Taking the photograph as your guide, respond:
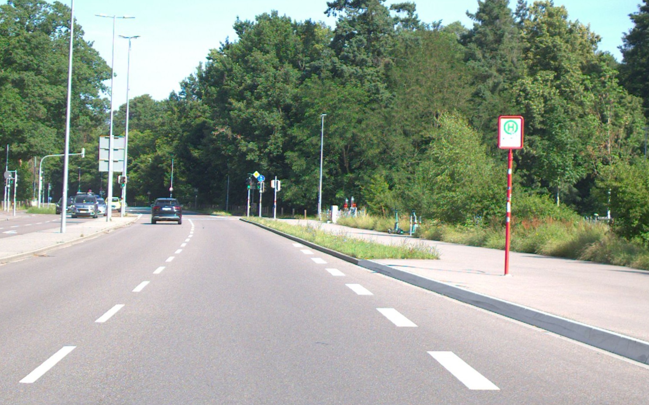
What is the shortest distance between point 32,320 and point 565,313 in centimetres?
666

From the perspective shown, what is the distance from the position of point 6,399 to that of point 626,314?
10.2 m

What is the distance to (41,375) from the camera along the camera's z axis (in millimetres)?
12752

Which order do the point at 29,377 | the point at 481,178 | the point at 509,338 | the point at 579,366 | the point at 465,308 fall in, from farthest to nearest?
1. the point at 481,178
2. the point at 465,308
3. the point at 509,338
4. the point at 579,366
5. the point at 29,377

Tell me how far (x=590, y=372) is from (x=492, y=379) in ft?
4.29

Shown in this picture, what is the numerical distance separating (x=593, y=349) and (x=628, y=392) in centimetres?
355

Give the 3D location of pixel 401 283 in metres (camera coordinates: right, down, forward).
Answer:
(1.43, 1.49, 27.79)

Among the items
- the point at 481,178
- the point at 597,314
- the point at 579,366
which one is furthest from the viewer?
the point at 481,178

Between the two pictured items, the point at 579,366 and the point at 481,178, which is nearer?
the point at 579,366

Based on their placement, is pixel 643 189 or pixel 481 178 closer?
pixel 643 189

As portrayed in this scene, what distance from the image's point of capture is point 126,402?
37.1 feet

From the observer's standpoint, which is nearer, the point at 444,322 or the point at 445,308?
the point at 444,322

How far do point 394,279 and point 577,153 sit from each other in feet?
110

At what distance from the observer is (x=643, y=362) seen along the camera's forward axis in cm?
1486

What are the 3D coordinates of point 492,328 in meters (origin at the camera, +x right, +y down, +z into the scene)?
(2.06, 1.54, 18.45)

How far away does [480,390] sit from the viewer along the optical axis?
488 inches

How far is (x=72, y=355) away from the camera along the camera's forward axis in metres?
14.5

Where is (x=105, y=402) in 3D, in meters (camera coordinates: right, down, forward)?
(-1.65, 1.50, 11.19)

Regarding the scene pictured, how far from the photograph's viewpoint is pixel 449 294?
2494 cm

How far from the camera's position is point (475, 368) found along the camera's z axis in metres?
14.0

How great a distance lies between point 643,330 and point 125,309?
703 centimetres

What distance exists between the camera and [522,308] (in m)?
20.2

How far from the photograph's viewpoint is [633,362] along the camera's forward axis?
48.8ft
